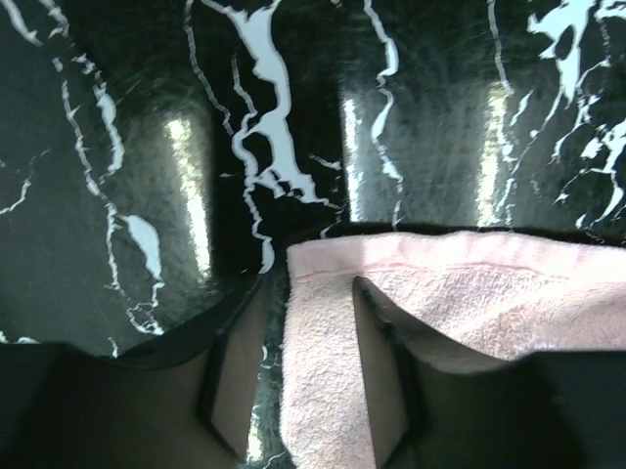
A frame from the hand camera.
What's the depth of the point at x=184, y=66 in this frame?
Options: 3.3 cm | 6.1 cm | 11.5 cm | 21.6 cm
11.5 cm

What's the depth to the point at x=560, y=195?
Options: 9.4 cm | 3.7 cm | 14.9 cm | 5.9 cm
14.9 cm

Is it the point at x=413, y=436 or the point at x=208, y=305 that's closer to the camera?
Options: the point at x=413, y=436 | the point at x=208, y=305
the point at x=413, y=436

